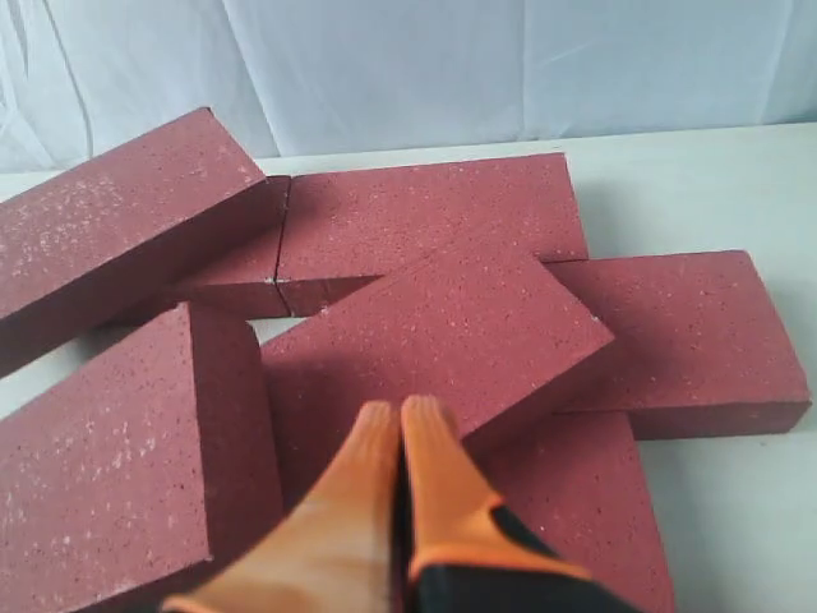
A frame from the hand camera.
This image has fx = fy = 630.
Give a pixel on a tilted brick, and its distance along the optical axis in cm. (446, 331), 38.3 centimeters
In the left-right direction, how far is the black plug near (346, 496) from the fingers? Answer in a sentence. I can't see the black plug here.
